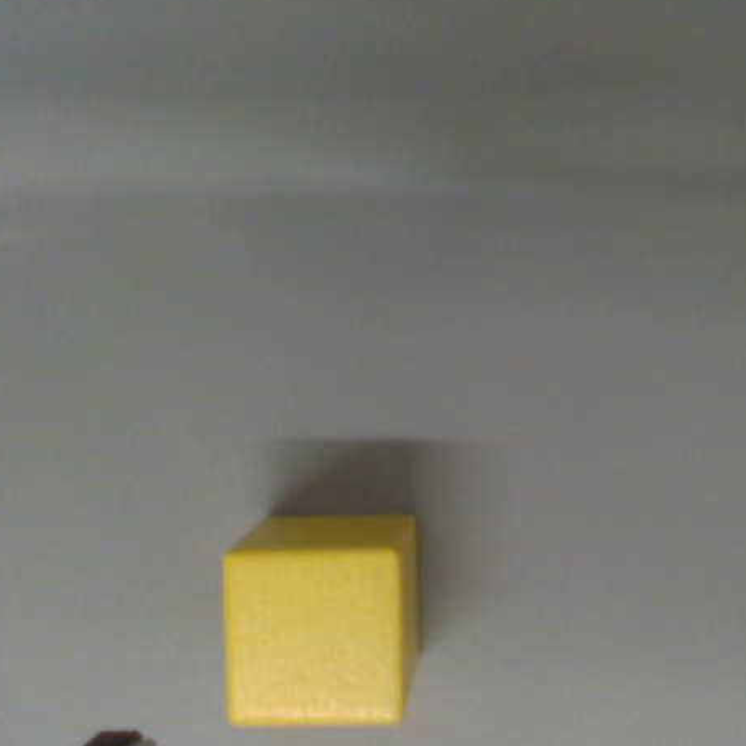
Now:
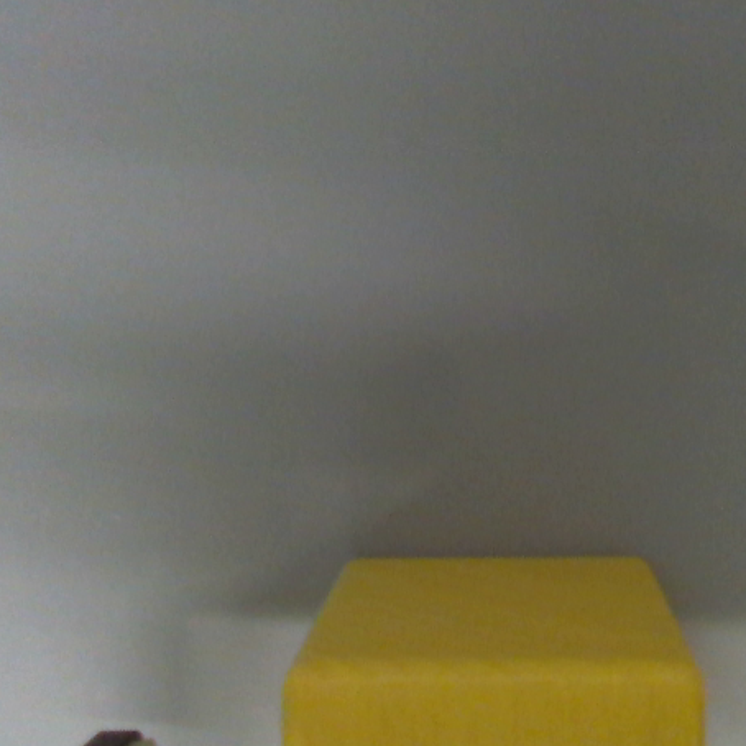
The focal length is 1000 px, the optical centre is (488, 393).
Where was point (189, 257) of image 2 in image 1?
[182, 374]
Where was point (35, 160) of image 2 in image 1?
[107, 330]
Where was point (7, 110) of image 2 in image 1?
[94, 308]
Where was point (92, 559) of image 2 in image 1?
[136, 522]
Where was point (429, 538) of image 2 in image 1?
[301, 509]
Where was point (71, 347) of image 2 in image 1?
[125, 419]
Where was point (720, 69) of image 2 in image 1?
[432, 283]
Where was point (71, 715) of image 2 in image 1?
[125, 601]
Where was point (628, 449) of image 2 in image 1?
[398, 463]
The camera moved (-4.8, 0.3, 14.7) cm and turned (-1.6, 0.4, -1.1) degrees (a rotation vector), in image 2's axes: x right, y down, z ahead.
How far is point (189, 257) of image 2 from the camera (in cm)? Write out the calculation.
In image 1: (182, 374)
Lens distortion: small
Corrected for the turn = (182, 374) rotated by (1.6, -0.4, 1.1) degrees = (175, 340)
Disparity in y = 340 - 257 = 83 px
Pixels from centre = 340 - 393 = -53 px
Depth = (focal length × move down - pixels from centre × move ahead) / disparity = (1000 × 0.3 - (-53) × 14.7) / 83 = (300 - (-779.1)) / 83 = 1079.1 / 83 = 13.0 cm
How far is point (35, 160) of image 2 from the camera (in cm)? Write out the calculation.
In image 1: (107, 330)
Lens distortion: small
Corrected for the turn = (107, 330) rotated by (1.6, -0.4, 1.1) degrees = (100, 294)
Disparity in y = 294 - 160 = 134 px
Pixels from centre = 294 - 393 = -99 px
Depth = (focal length × move down - pixels from centre × move ahead) / disparity = (1000 × 0.3 - (-99) × 14.7) / 134 = (300 - (-1455.3)) / 134 = 1755.3 / 134 = 13.1 cm
